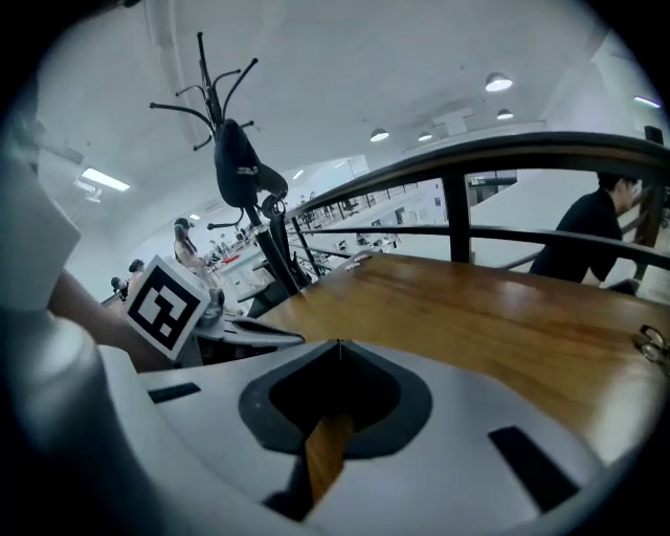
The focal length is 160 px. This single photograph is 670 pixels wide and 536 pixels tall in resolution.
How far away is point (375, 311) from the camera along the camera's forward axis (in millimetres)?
326

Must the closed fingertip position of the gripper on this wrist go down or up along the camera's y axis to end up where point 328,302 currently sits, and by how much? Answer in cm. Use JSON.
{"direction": "down", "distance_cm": 5.0}

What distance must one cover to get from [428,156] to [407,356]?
1.578 ft

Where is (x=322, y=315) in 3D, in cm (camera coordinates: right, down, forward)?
(-4.1, 12.8, 37.6)

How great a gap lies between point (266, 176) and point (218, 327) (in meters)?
0.471

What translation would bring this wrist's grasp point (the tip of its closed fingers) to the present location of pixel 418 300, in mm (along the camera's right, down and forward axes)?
(170, 25, 199)

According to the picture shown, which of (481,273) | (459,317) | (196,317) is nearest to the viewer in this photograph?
(196,317)

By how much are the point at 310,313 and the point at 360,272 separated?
0.201 meters

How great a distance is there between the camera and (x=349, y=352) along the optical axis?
9.1cm

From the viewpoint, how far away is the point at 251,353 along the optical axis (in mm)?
129

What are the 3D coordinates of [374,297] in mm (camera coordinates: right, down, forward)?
(81, 81, 366)

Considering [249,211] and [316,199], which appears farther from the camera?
[316,199]

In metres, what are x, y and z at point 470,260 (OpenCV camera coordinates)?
(0.405, -0.011, 0.410)

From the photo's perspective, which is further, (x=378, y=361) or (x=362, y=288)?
(x=362, y=288)

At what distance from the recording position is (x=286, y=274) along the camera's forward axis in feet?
1.795

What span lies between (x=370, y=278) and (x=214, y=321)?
383 millimetres

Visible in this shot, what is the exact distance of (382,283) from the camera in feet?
1.337

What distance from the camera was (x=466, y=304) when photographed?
0.807 feet

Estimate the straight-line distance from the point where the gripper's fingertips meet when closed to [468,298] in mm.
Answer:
294

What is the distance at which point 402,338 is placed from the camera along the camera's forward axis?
0.800ft

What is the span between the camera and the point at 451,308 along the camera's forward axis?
0.831 feet

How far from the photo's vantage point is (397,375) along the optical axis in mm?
62

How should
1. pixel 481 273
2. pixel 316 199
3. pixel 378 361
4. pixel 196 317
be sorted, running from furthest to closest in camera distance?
pixel 316 199
pixel 481 273
pixel 196 317
pixel 378 361

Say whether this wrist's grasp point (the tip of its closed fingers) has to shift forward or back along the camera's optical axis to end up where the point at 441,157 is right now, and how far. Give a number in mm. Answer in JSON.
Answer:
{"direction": "forward", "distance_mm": 215}

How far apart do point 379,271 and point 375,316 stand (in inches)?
7.02

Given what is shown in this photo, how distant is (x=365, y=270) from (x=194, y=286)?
17.55 inches
